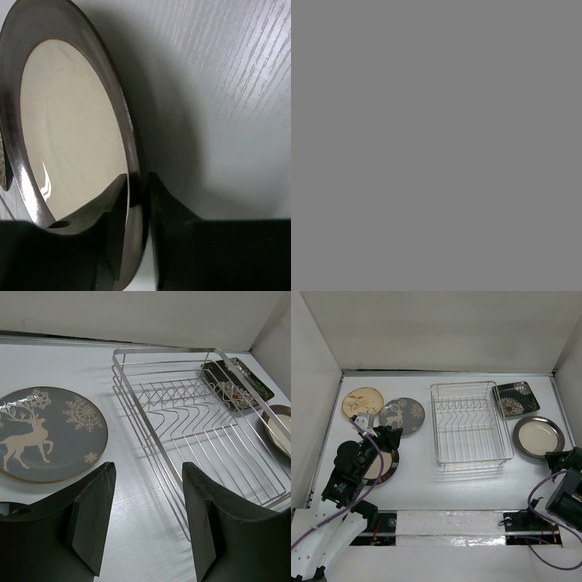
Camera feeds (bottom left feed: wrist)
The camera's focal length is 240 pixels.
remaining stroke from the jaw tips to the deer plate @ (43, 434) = 19.8 cm
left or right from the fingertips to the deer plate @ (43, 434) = left
